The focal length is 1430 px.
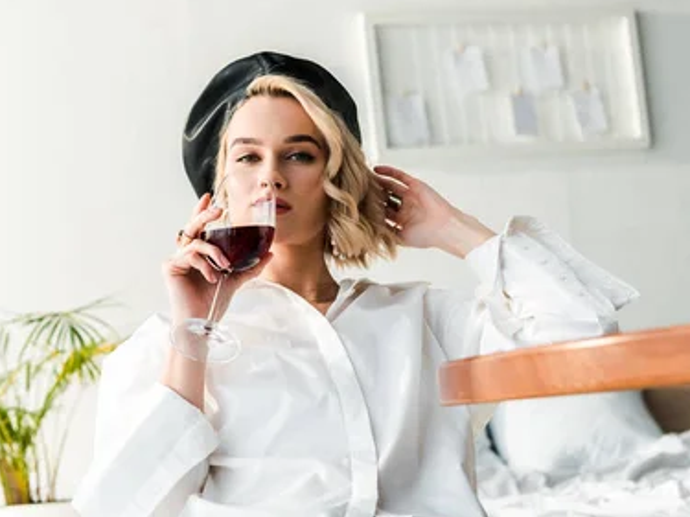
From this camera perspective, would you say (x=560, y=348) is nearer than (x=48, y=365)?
Yes

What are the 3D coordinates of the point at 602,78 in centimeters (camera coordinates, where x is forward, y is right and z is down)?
(488, 88, -61)

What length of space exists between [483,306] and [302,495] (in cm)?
36

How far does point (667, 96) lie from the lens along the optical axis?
4947mm

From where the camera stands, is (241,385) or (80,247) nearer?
(241,385)

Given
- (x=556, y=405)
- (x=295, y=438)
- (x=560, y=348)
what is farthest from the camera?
(x=556, y=405)

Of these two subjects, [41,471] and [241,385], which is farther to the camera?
[41,471]

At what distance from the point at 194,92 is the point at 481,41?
39.8 inches

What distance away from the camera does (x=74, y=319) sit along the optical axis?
412cm

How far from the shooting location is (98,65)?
432cm

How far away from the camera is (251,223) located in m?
1.62

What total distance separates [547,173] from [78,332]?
5.61 ft

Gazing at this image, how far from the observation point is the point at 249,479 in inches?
65.1

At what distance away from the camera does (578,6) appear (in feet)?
16.0

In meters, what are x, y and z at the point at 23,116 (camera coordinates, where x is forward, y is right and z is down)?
(4.23, -0.95, -0.42)

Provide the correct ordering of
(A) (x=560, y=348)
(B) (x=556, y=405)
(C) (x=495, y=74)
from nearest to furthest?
(A) (x=560, y=348) < (B) (x=556, y=405) < (C) (x=495, y=74)

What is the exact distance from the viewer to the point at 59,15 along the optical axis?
4.31m

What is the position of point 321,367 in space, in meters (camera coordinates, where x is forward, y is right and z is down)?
(1.75, -0.03, 0.13)

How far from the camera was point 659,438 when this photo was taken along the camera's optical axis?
4027mm

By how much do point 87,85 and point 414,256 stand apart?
115 centimetres

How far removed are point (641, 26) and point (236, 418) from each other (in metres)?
3.60

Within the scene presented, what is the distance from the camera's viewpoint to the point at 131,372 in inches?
70.1

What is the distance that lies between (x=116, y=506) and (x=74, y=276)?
2663 mm
